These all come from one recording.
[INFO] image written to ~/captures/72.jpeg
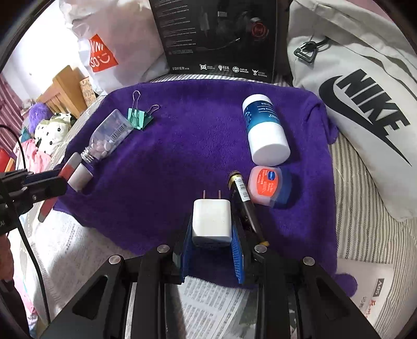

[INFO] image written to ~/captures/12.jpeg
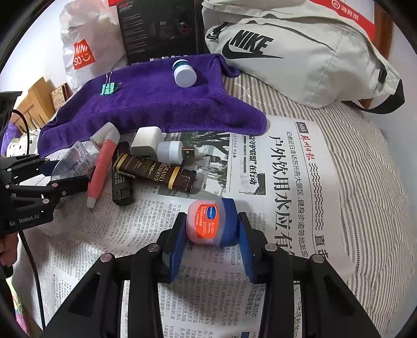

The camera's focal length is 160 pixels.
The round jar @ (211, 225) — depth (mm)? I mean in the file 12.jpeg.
around 102 millimeters

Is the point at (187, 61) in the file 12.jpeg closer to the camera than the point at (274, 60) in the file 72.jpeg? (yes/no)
no

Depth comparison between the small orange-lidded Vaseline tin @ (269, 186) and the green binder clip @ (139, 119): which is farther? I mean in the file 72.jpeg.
the green binder clip

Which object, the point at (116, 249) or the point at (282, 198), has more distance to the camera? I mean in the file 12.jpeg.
the point at (282, 198)

